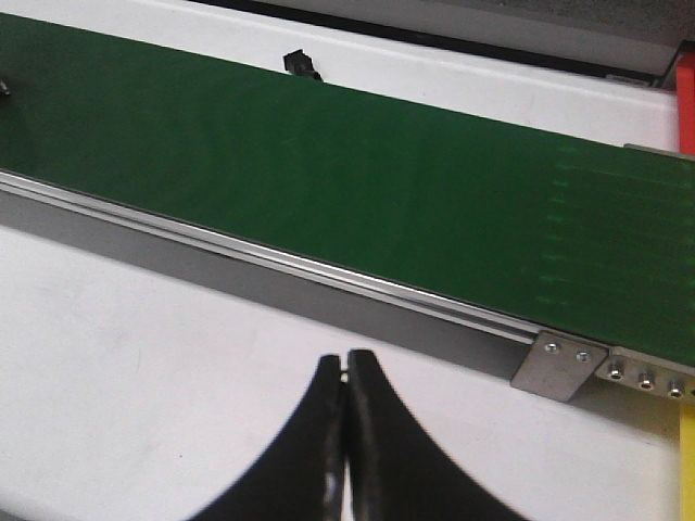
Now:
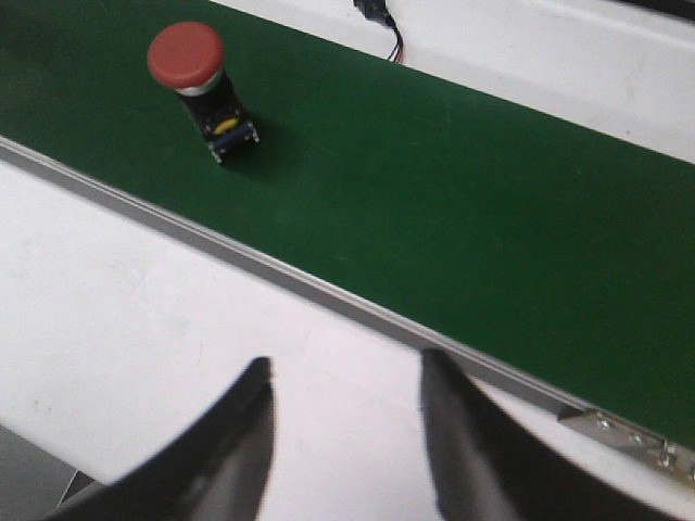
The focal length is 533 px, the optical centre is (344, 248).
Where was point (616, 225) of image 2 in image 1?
[530, 183]
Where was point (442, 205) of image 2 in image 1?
[376, 179]
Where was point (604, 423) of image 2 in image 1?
[551, 345]
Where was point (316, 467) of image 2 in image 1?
hidden
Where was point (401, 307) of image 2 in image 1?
[345, 261]
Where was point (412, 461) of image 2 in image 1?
hidden
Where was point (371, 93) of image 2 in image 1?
[304, 103]
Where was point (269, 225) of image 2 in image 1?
[213, 204]
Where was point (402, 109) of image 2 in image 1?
[332, 112]
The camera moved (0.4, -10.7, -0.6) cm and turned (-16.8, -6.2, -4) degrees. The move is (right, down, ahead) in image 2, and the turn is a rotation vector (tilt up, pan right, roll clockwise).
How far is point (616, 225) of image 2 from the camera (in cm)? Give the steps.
Same point in image 1: (530, 183)
Lens distortion: small
Without the rotation = (530, 183) rotated by (16.8, 6.2, 4) degrees = (627, 24)
Parallax in y = 24 - 225 = -201 px
Pixels from centre = 24 - 248 = -224 px
Depth = (focal length × move down - pixels from centre × move ahead) / parallax = (533 × (-10.7) - (-224) × (-0.6)) / (-201) = (-5703.1 - 134.4) / (-201) = -5837.5 / (-201) = 29.0 cm
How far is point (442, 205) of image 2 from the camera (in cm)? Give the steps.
Same point in image 1: (376, 179)
Lens distortion: small
Without the rotation = (376, 179) rotated by (16.8, 6.2, 4) degrees = (451, 11)
Parallax in y = 11 - 205 = -194 px
Pixels from centre = 11 - 248 = -237 px
Depth = (focal length × move down - pixels from centre × move ahead) / parallax = (533 × (-10.7) - (-237) × (-0.6)) / (-194) = (-5703.1 - 142.2) / (-194) = -5845.3 / (-194) = 30.1 cm
